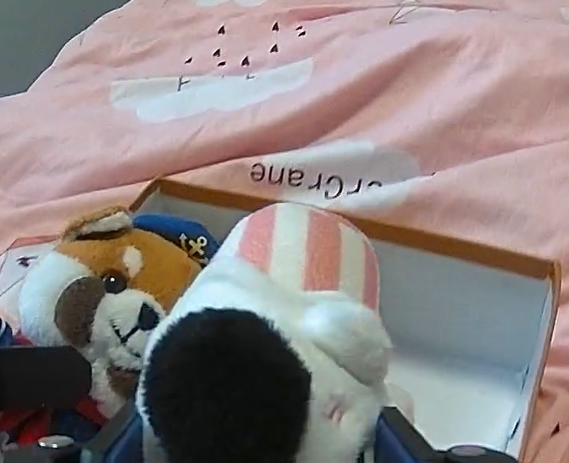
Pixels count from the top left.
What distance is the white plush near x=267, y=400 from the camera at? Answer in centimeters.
About 11.6 centimeters.
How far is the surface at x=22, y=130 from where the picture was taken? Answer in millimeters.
About 617 millimeters.
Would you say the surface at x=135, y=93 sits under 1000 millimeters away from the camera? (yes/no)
Yes.
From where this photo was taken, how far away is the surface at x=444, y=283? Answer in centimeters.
About 40.7 centimeters.
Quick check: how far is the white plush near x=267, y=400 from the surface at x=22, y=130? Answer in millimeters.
About 585 millimeters.
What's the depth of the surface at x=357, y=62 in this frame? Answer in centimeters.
About 60.2 centimeters.
